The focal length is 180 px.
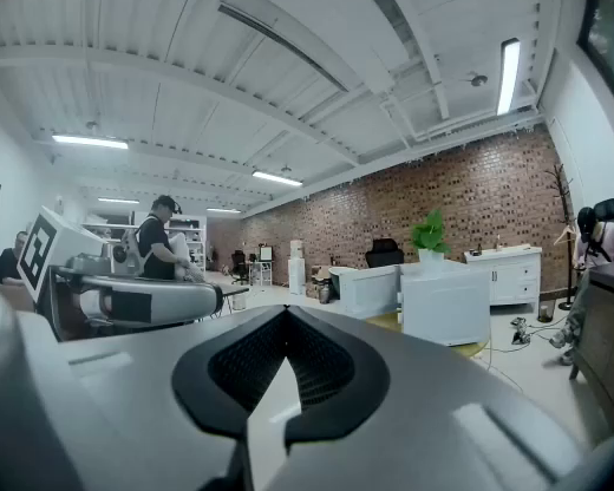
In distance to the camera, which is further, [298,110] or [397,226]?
[397,226]

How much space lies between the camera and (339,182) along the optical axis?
375.5cm

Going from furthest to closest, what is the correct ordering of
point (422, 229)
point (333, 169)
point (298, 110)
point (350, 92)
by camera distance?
point (333, 169) > point (298, 110) > point (350, 92) > point (422, 229)

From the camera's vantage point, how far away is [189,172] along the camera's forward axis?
10.988 feet

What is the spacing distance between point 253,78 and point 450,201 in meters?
3.166

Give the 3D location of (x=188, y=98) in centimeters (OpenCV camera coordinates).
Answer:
(-140.1, -173.1, 142.3)

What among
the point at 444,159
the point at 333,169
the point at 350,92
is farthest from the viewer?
the point at 333,169

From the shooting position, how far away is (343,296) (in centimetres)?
86.9

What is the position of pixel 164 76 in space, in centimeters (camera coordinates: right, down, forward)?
(-132.3, -156.7, 91.3)

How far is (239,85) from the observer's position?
4.682ft

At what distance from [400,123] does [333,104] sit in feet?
3.891

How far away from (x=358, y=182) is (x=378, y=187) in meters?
0.468

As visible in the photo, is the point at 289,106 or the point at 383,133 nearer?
the point at 289,106

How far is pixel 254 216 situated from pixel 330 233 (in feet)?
10.881

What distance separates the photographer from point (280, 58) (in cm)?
116.7

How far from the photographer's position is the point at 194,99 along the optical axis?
1.468 m

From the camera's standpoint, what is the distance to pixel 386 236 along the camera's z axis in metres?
3.109

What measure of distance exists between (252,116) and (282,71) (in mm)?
825

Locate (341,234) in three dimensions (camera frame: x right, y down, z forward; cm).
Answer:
(74.6, -23.3, 378.6)

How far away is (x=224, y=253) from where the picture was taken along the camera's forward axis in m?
6.117

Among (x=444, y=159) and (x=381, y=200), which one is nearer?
(x=444, y=159)

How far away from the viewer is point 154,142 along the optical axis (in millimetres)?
2034

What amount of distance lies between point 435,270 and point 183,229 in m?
6.304
